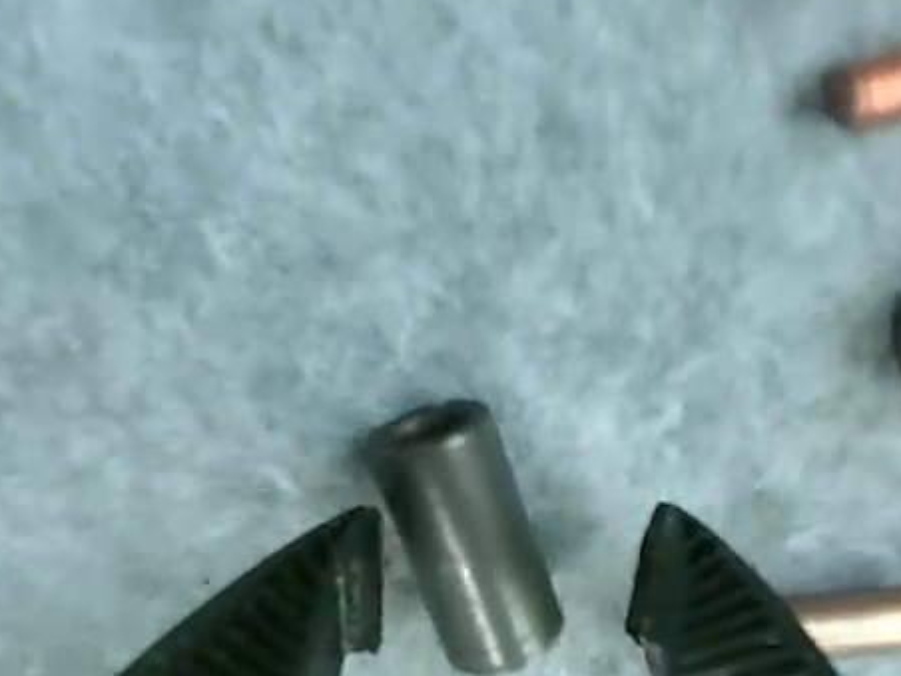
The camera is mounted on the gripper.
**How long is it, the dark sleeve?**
37 mm

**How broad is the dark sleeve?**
17 mm

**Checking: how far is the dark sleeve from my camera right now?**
118 mm

